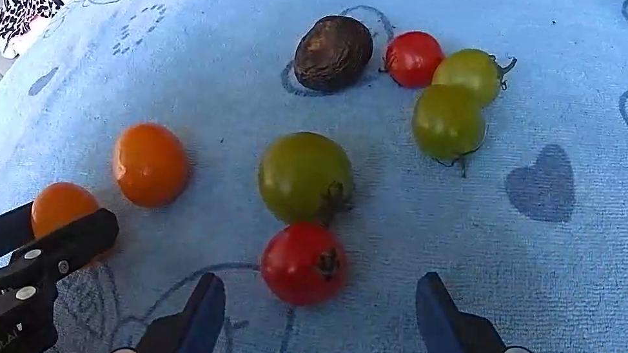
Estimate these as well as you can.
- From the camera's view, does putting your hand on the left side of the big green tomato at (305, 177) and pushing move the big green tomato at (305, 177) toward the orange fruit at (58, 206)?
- No
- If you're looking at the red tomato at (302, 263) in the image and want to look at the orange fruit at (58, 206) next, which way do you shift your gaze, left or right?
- Left
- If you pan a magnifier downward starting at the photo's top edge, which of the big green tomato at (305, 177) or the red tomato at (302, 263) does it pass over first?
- The big green tomato
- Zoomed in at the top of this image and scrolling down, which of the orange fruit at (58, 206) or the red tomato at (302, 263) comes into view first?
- The orange fruit
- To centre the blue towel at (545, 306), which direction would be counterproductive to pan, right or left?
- Left
